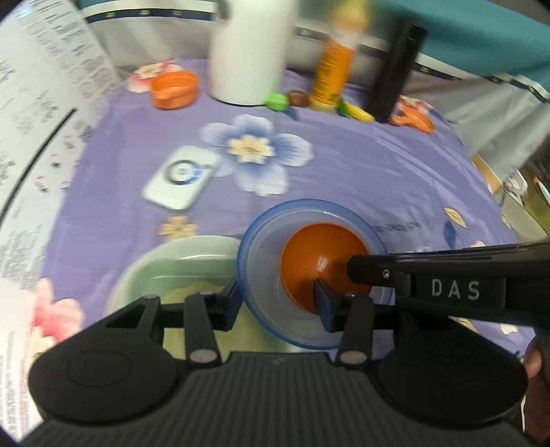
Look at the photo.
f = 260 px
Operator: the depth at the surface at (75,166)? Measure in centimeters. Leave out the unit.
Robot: 30.8
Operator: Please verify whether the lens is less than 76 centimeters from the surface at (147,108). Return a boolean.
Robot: True
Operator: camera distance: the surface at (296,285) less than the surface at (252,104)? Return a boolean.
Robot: True
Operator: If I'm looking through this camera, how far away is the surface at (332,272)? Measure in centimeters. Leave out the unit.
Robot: 16.1
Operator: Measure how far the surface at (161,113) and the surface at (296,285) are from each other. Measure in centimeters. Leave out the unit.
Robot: 37.4
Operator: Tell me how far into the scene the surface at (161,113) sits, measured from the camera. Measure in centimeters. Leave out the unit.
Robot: 37.4
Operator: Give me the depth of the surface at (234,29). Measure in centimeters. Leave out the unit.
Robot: 30.6
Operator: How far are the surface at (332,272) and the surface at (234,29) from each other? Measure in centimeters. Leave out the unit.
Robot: 37.1
